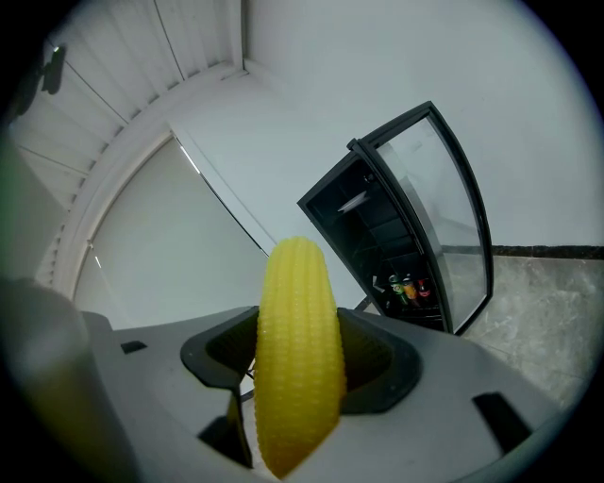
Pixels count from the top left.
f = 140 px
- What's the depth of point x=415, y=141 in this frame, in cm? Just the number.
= 33.5
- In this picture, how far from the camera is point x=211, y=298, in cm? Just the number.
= 105.3
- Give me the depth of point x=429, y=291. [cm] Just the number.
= 52.2
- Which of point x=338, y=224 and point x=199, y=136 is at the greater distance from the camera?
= point x=199, y=136
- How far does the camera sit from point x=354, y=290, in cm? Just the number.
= 112.8
